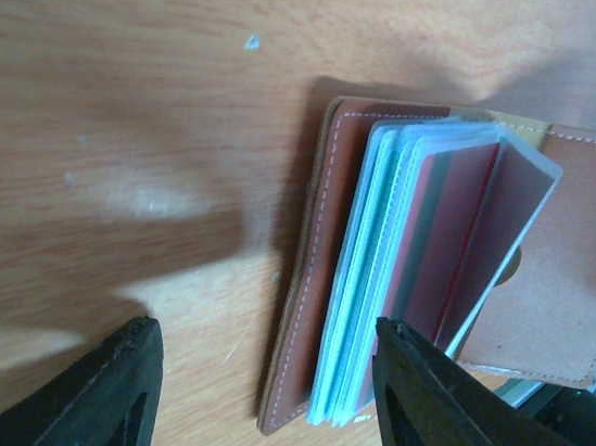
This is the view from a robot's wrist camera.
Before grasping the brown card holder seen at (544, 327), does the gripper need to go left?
no

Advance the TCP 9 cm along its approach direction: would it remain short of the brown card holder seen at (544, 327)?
no

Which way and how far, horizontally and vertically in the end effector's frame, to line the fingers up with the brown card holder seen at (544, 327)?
10.3 cm to the right, then 4.3 cm down

